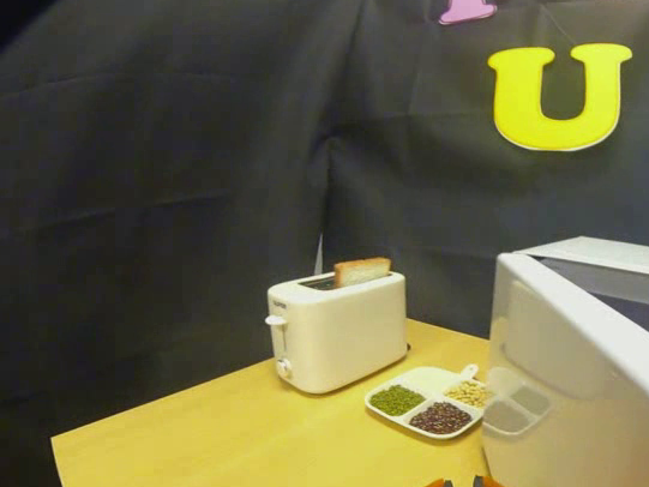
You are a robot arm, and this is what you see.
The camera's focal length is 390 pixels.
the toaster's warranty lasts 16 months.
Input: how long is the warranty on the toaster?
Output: 16 months
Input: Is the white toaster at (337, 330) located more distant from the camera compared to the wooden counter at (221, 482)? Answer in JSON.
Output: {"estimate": true}
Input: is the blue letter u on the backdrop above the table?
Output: there's a letter u up there, but it's yellow, not blue.
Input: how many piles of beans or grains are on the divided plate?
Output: three piles
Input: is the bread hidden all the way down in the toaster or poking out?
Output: poking out the top
